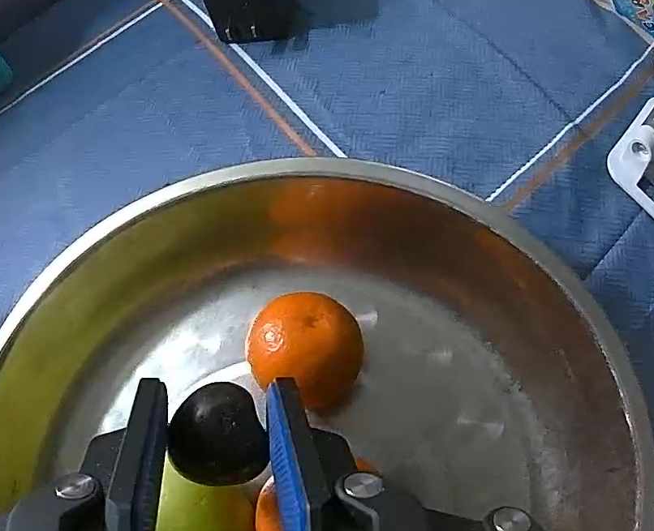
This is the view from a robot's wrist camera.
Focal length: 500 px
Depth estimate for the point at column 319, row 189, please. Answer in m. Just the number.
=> 0.165
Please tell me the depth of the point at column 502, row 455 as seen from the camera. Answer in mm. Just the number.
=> 151
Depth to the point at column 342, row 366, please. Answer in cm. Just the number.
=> 14.5
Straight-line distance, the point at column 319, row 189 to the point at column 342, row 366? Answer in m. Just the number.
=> 0.059
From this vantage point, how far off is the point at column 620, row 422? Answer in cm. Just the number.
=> 12.3
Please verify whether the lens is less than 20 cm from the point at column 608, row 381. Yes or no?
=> Yes.
